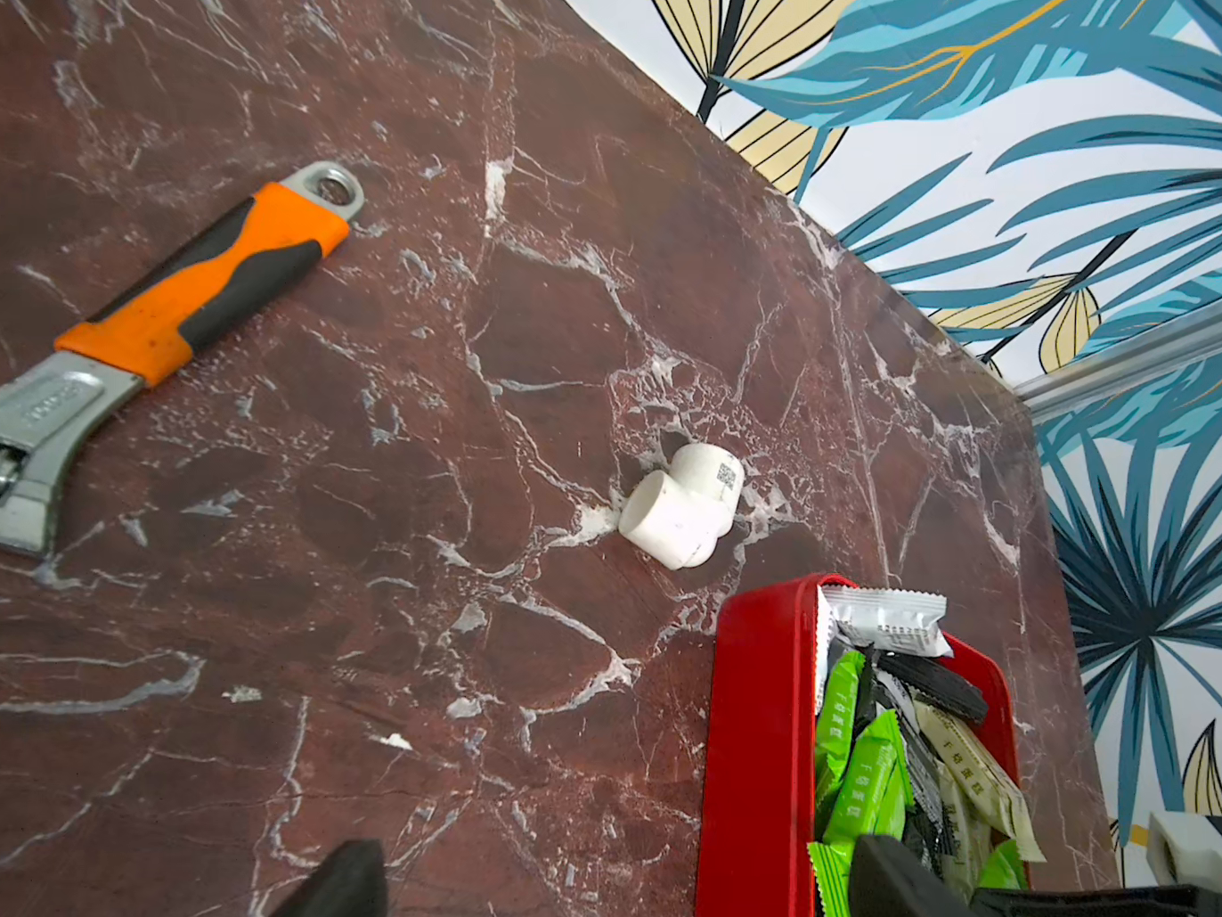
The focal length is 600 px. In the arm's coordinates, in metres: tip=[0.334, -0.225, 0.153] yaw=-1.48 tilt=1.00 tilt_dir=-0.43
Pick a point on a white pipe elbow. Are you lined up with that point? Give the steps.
White pipe elbow: pixel (677, 509)
Going straight down, the gripper lands at: (359, 808)
Offset right in the image ≈ 0.112 m
Offset up in the image ≈ 0.112 m
Image right, in the arm's axes = (cos(yaw), sin(yaw)) = (cos(-1.48), sin(-1.48)) = (0.091, -0.996)
Image up, in the arm's axes = (-sin(yaw), cos(yaw)) = (0.996, 0.091)
Move = offset right × image right + offset up × image up = 0.112 × (0.091, -0.996) + 0.112 × (0.996, 0.091) = (0.122, -0.101) m
Goal = tip + move = (0.334, -0.225) + (0.122, -0.101) = (0.456, -0.326) m
Length of the move = √(0.122² + (-0.101)²) = 0.158 m
Lined up (within 0.02 m)? 0.158 ≥ 0.02, so no
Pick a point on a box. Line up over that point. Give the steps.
Box: pixel (757, 776)
Going straight down, the gripper lands at: (359, 808)
Offset right in the image ≈ 0.153 m
Offset up in the image ≈ 0.007 m
Image right, in the arm's axes = (cos(yaw), sin(yaw)) = (cos(-1.48), sin(-1.48)) = (0.091, -0.996)
Image up, in the arm's axes = (-sin(yaw), cos(yaw)) = (0.996, 0.091)
Move = offset right × image right + offset up × image up = 0.153 × (0.091, -0.996) + 0.007 × (0.996, 0.091) = (0.021, -0.152) m
Goal = tip + move = (0.334, -0.225) + (0.021, -0.152) = (0.355, -0.377) m
Length of the move = √(0.021² + (-0.152)²) = 0.153 m
Lined up already (within 0.02 m)? 0.153 ≥ 0.02, so no
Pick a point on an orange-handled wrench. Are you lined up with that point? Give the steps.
Orange-handled wrench: pixel (40, 415)
Going straight down, the gripper lands at: (359, 808)
Offset right in the image ≈ -0.101 m
Offset up in the image ≈ 0.099 m
Image right, in the arm's axes = (cos(yaw), sin(yaw)) = (cos(-1.48), sin(-1.48)) = (0.091, -0.996)
Image up, in the arm's axes = (-sin(yaw), cos(yaw)) = (0.996, 0.091)
Move = offset right × image right + offset up × image up = -0.101 × (0.091, -0.996) + 0.099 × (0.996, 0.091) = (0.089, 0.110) m
Goal = tip + move = (0.334, -0.225) + (0.089, 0.110) = (0.423, -0.115) m
Length of the move = √(0.089² + 0.110²) = 0.141 m
Lined up (within 0.02 m)? 0.141 ≥ 0.02, so no
